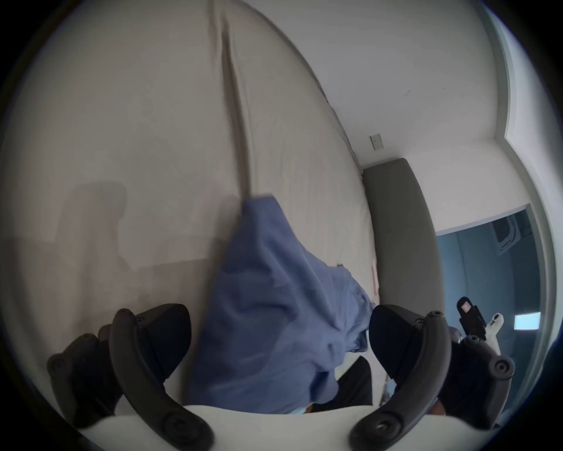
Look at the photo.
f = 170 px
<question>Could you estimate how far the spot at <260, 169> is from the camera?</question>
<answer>187 millimeters</answer>
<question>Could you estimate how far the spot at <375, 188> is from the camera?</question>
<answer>1353 millimeters</answer>
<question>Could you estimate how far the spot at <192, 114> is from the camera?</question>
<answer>119 millimeters</answer>
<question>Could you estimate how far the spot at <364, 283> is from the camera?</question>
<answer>606 millimeters</answer>
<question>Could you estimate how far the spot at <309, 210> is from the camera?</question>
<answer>278 millimeters</answer>
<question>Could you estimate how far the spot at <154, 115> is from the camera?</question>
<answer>88 millimeters</answer>
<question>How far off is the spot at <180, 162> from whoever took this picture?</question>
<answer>107 millimeters</answer>
